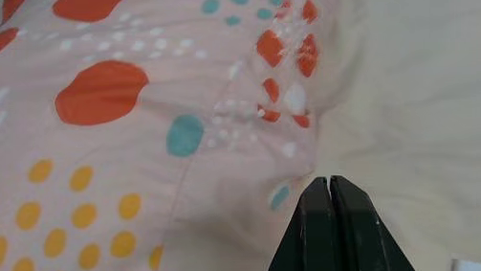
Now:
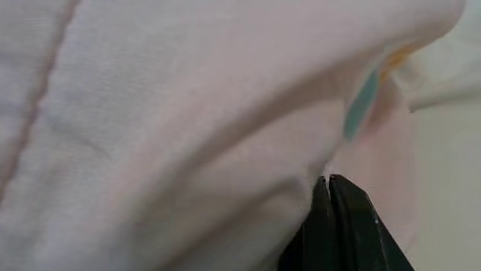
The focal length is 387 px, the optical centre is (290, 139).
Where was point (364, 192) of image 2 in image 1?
on the gripper
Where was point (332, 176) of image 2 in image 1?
on the gripper
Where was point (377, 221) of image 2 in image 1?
on the gripper
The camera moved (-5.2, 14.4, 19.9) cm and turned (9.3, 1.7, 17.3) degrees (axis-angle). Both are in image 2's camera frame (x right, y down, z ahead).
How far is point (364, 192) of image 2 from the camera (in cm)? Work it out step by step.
Match in image 1: it moves with the camera, so can't triangulate
Depth ≈ 8.3 cm
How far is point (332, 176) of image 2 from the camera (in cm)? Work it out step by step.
Match in image 1: it moves with the camera, so can't triangulate
Depth ≈ 9.0 cm
